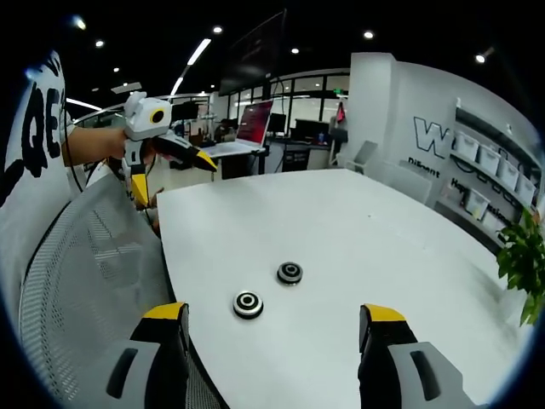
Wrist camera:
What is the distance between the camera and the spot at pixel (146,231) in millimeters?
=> about 325 mm
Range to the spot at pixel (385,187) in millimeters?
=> about 932 mm
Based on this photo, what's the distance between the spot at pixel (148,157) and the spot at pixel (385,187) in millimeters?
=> about 1128 mm
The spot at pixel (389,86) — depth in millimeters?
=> about 1502 mm
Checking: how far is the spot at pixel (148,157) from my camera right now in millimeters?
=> about 262 mm
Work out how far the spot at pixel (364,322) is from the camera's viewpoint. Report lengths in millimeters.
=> about 84 mm
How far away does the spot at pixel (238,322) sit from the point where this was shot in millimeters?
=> about 217 mm
